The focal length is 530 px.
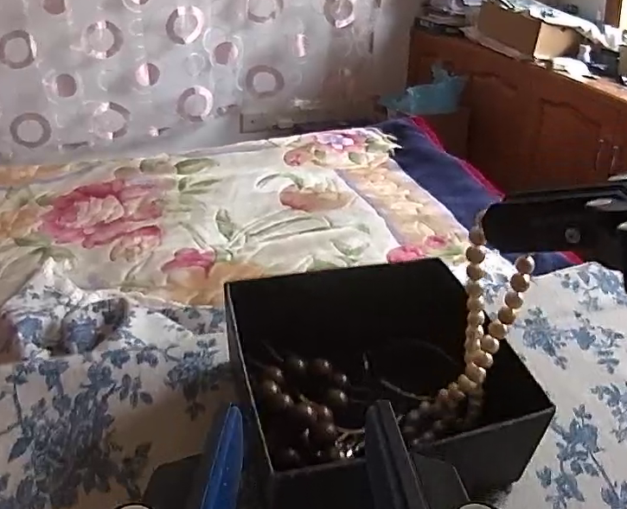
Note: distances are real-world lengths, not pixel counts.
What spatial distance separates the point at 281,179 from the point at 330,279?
0.971 metres

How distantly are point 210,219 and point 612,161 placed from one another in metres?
1.140

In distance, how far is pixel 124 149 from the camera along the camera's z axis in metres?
1.998

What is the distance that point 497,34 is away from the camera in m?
1.746

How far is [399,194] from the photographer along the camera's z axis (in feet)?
3.967

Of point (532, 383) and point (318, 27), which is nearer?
point (532, 383)

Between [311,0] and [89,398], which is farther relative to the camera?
[311,0]

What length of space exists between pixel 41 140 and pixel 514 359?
2.029 metres

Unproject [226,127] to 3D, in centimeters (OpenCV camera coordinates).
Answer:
(-35.4, -52.1, 211.6)

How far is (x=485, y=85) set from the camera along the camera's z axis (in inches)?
71.84

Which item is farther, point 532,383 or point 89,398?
point 89,398

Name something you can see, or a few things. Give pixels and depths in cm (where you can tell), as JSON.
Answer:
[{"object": "pale wooden bead necklace", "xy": [479, 328]}, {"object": "black open box", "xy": [489, 436], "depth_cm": 20.3}, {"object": "dark brown bead string", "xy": [297, 397]}]

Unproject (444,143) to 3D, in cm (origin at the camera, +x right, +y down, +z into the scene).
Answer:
(48.5, -41.7, 191.3)

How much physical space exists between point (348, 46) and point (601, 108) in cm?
108.8

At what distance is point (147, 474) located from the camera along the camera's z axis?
23.8 centimetres

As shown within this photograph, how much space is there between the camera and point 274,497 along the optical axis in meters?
0.187

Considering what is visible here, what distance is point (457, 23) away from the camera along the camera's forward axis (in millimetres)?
1985

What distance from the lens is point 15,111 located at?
1.740 metres
